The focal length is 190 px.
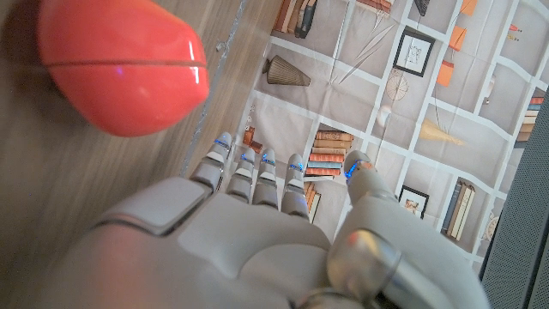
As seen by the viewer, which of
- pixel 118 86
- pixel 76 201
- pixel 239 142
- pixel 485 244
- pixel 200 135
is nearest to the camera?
pixel 118 86

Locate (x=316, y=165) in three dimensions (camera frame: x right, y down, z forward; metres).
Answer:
(0.108, 0.011, 0.540)

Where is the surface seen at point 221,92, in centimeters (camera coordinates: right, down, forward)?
(-8.8, -10.0, 29.8)

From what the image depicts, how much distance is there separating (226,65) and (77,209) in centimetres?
22.8

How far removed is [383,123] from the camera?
1.791 ft

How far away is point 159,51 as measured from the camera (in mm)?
74

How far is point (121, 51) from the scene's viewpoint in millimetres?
68

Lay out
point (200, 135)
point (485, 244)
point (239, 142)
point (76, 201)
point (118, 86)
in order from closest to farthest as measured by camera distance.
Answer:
point (118, 86), point (76, 201), point (200, 135), point (239, 142), point (485, 244)

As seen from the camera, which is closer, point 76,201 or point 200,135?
point 76,201

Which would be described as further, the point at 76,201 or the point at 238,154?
the point at 238,154

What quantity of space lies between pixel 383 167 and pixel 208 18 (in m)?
0.542

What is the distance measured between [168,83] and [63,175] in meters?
0.082

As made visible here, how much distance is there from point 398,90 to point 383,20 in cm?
18.5

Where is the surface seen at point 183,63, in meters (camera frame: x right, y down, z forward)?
(-0.040, -0.038, 0.080)

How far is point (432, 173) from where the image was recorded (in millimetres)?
566

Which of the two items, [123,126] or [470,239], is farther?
[470,239]

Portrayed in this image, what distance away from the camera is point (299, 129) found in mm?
531

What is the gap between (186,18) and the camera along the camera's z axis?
156 mm

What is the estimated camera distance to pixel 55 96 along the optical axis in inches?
3.38

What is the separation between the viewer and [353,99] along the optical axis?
537 millimetres

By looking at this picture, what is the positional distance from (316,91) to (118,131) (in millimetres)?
508

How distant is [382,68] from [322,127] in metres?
0.230

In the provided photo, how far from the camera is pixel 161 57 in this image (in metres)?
0.074
